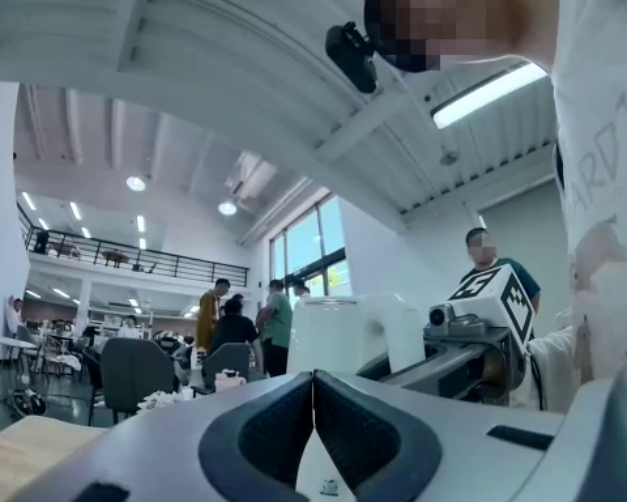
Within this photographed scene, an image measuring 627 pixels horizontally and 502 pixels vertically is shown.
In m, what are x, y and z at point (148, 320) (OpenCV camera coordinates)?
(-4.380, 1.760, 4.067)

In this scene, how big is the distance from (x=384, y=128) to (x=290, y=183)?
3.725 metres

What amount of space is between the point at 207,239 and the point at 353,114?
551.9cm

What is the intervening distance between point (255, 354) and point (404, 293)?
2.450 m

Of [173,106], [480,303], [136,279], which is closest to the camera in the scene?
[480,303]

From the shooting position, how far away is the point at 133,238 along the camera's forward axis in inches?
177.17

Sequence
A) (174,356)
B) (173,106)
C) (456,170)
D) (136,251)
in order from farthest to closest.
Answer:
(136,251)
(456,170)
(174,356)
(173,106)

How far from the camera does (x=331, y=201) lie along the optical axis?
16.895ft

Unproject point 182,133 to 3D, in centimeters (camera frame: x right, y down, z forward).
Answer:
(-302.8, -283.4, 383.1)

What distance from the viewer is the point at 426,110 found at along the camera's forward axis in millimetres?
1395

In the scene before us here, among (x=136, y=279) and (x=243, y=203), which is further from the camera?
(x=243, y=203)

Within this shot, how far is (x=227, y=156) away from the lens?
458.1 centimetres

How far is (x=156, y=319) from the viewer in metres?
4.190

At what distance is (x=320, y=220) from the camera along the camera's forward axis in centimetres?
529.7

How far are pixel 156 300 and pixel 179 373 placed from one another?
433.4cm

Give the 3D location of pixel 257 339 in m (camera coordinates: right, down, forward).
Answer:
(-0.569, 0.900, 1.852)

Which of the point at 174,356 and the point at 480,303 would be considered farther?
the point at 174,356

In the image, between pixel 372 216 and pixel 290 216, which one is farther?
pixel 290 216

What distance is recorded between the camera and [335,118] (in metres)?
1.670

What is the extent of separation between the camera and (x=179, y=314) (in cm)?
468.8

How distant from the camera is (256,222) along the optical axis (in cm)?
604.8

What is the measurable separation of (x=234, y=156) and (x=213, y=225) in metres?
2.381

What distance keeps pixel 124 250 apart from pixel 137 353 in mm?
5525
